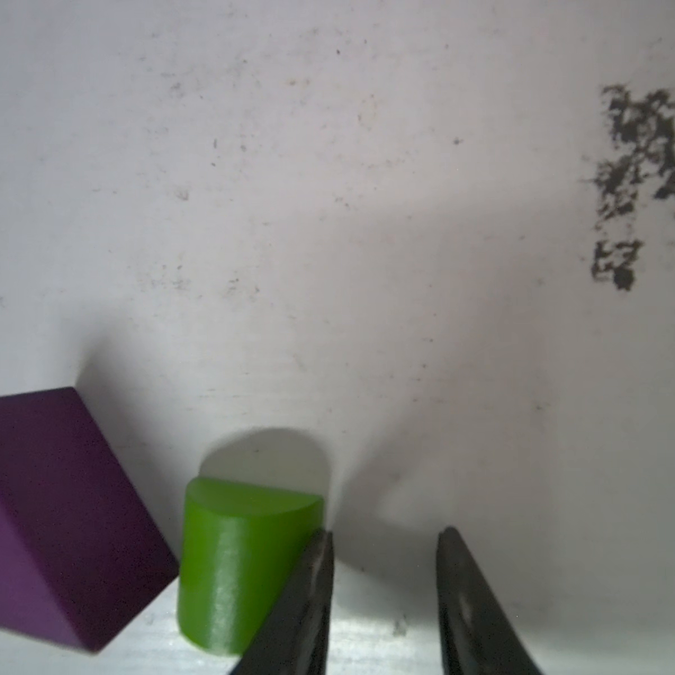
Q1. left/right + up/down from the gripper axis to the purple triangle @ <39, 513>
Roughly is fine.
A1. Left 76 mm and up 18 mm

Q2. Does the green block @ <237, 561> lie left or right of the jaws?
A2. Left

